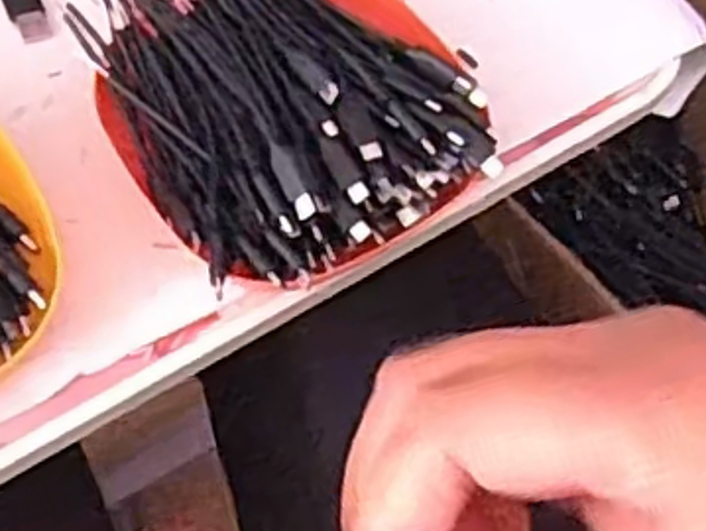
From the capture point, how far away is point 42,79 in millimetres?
456

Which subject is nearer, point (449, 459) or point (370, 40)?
point (449, 459)

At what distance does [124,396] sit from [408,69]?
161 millimetres

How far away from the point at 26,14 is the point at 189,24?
0.296ft

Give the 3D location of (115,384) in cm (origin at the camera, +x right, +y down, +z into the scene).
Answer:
(-8.8, 4.4, 40.1)

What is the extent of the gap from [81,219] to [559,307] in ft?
1.12

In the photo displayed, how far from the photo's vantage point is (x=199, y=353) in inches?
16.00

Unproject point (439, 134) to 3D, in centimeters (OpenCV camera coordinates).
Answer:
(3.0, -4.7, 39.8)

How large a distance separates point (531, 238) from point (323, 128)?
30.3 centimetres

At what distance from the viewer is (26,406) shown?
0.39 meters

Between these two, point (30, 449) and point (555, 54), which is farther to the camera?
point (555, 54)

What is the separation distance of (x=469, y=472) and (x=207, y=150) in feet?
0.80

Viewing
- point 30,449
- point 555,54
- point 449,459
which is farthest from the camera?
point 555,54

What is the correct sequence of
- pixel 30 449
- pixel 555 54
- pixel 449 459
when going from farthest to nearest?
1. pixel 555 54
2. pixel 30 449
3. pixel 449 459

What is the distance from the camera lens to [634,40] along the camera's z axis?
49.5 cm

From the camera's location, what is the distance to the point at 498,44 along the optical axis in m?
0.49

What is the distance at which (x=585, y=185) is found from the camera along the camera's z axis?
2.446ft

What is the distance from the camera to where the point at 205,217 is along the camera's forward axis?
39.4cm

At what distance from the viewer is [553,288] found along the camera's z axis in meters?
0.68

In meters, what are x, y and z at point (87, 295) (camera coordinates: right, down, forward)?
(-0.102, 0.012, 0.417)

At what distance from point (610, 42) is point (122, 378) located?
25.8 centimetres

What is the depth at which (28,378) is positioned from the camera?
393 millimetres

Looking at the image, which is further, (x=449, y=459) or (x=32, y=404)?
(x=32, y=404)
